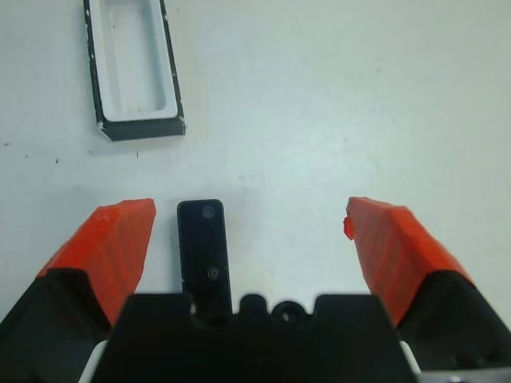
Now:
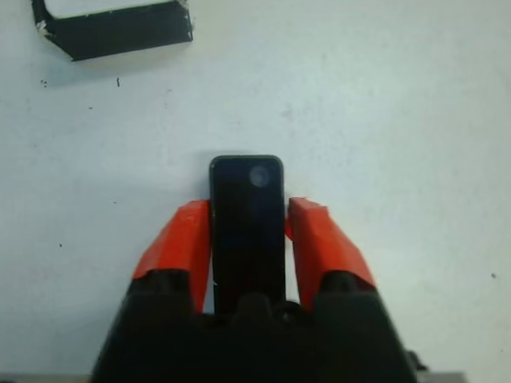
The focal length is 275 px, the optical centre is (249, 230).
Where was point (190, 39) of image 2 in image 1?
[184, 134]
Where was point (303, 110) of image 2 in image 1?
[251, 176]
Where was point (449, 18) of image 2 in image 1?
[339, 127]
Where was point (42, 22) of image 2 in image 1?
[101, 122]
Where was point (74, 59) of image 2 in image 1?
[111, 140]
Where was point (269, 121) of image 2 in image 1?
[229, 182]
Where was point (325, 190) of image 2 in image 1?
[265, 225]
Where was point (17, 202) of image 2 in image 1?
[60, 223]
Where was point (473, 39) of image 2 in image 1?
[354, 139]
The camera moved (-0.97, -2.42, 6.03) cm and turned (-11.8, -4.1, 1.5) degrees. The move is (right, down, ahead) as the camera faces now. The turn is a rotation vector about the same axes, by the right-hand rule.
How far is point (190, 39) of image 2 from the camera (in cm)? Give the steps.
Same point in image 1: (184, 134)
Lens distortion: small
Corrected for the turn = (184, 134) rotated by (11.8, 4.1, -1.5) degrees = (196, 68)
Disparity in y = 68 - 39 = 29 px
Pixels from centre = 68 - 230 = -162 px
Depth = (focal length * move down - pixels from centre * move ahead) / disparity = (275 * (-2.42) - (-162) * 6.03) / 29 = (-665.5 - (-976.86)) / 29 = 311.36 / 29 = 10.7 cm
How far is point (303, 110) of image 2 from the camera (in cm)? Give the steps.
Same point in image 1: (251, 176)
Lens distortion: small
Corrected for the turn = (251, 176) rotated by (11.8, 4.1, -1.5) degrees = (269, 113)
Disparity in x = 269 - 303 = -34 px
Pixels from centre = 269 - 249 = 20 px
Depth = (focal length * move right - pixels from centre * move ahead) / disparity = (275 * (-0.97) - 20 * 6.03) / (-34) = (-266.75 - 120.6) / (-34) = -387.35 / (-34) = 11.4 cm
